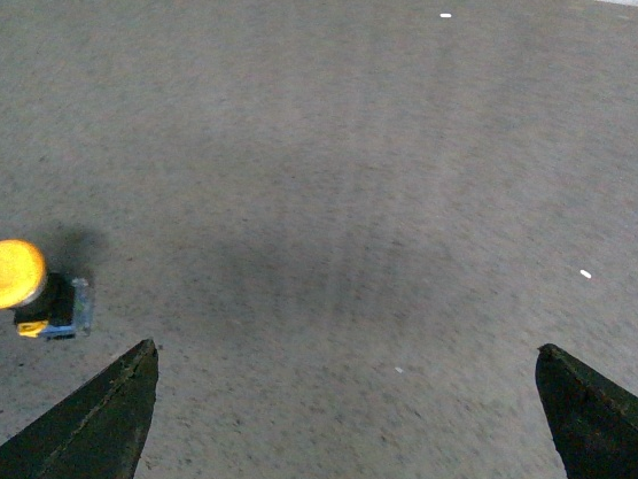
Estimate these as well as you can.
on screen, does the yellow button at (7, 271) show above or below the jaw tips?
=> In the camera image, the yellow button at (7, 271) is above the jaw tips.
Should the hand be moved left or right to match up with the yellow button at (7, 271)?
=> Should be left.
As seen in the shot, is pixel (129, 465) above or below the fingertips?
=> In the shot, pixel (129, 465) is below the fingertips.
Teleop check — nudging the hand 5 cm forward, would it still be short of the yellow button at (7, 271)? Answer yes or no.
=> Yes.
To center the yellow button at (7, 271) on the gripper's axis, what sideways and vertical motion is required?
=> The gripper should go 16.1 cm to the left and 5.3 cm down.
